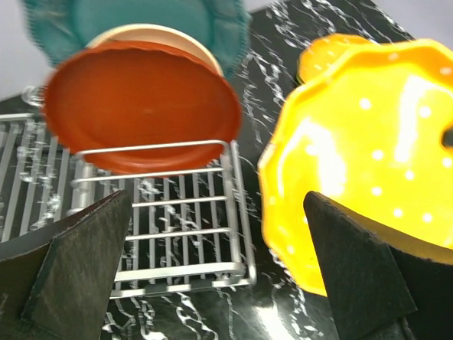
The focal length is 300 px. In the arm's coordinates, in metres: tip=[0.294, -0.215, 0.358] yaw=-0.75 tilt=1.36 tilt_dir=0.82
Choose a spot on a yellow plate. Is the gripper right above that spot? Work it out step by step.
Yellow plate: pixel (357, 136)
Where the gripper would land: (214, 279)
Error right in the picture ≈ 0.103 m
Error up in the picture ≈ 0.067 m
Picture right, in the arm's axes = (cos(yaw), sin(yaw)) = (cos(-0.75), sin(-0.75)) = (0.732, -0.682)
Picture up, in the arm's axes = (-sin(yaw), cos(yaw)) = (0.682, 0.732)
Move = error right * picture right + error up * picture up = 0.103 * (0.732, -0.682) + 0.067 * (0.682, 0.732) = (0.121, -0.021) m
Target = tip + move = (0.294, -0.215) + (0.121, -0.021) = (0.415, -0.236) m
Length of the move = sqrt(0.121^2 + (-0.021)^2) = 0.123 m
Lined up (within 0.02 m)? 0.123 >= 0.02, so no
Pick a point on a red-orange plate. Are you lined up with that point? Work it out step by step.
Red-orange plate: pixel (121, 94)
Where the gripper would land: (214, 279)
Error right in the picture ≈ -0.088 m
Error up in the picture ≈ 0.123 m
Picture right, in the arm's axes = (cos(yaw), sin(yaw)) = (cos(-0.75), sin(-0.75)) = (0.732, -0.682)
Picture up, in the arm's axes = (-sin(yaw), cos(yaw)) = (0.682, 0.732)
Move = error right * picture right + error up * picture up = -0.088 * (0.732, -0.682) + 0.123 * (0.682, 0.732) = (0.019, 0.150) m
Target = tip + move = (0.294, -0.215) + (0.019, 0.150) = (0.313, -0.065) m
Length of the move = sqrt(0.019^2 + 0.150^2) = 0.151 m
Lined up (within 0.02 m)? 0.151 >= 0.02, so no
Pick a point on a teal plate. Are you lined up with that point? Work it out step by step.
Teal plate: pixel (72, 7)
Where the gripper would land: (214, 279)
Error right in the picture ≈ -0.137 m
Error up in the picture ≈ 0.196 m
Picture right, in the arm's axes = (cos(yaw), sin(yaw)) = (cos(-0.75), sin(-0.75)) = (0.732, -0.682)
Picture up, in the arm's axes = (-sin(yaw), cos(yaw)) = (0.682, 0.732)
Move = error right * picture right + error up * picture up = -0.137 * (0.732, -0.682) + 0.196 * (0.682, 0.732) = (0.033, 0.237) m
Target = tip + move = (0.294, -0.215) + (0.033, 0.237) = (0.327, 0.022) m
Length of the move = sqrt(0.033^2 + 0.237^2) = 0.239 m
Lined up (within 0.02 m)? 0.239 >= 0.02, so no
